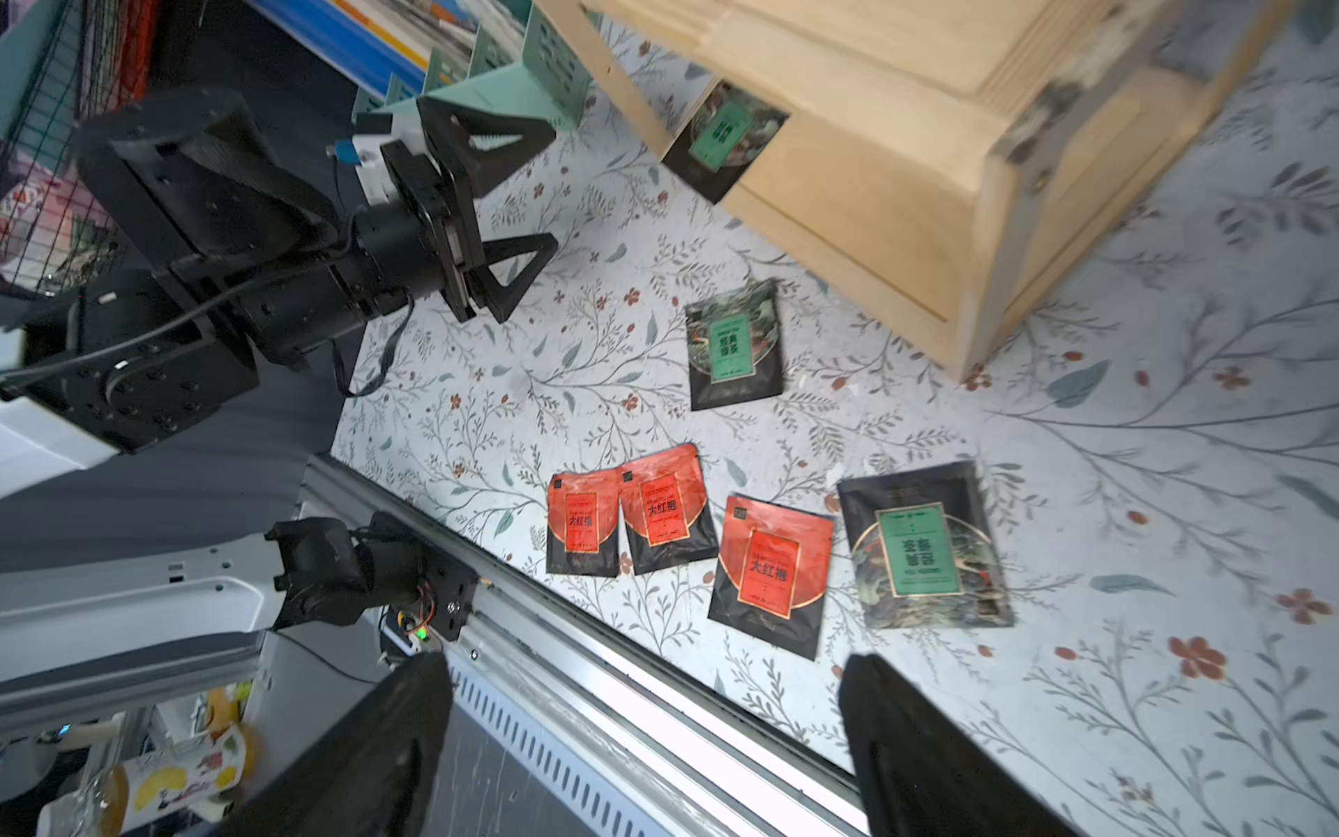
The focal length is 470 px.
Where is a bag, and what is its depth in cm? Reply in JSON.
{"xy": [769, 591], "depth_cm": 33.8}
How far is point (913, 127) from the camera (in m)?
0.134
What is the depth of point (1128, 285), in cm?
26.8
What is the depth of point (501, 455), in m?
0.505
